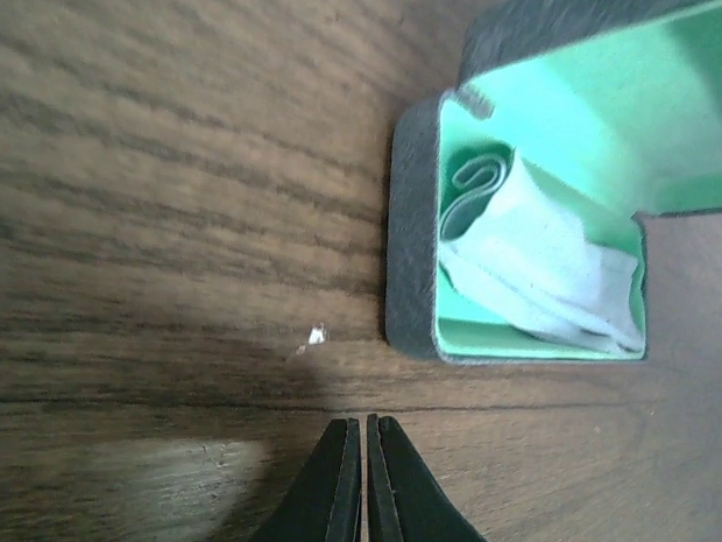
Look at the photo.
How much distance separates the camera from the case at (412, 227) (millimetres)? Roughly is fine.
106

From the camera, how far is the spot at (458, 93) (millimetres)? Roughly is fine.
107

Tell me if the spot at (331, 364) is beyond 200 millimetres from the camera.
No.

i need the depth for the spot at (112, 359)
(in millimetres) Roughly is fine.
72

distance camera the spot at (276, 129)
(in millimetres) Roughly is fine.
96

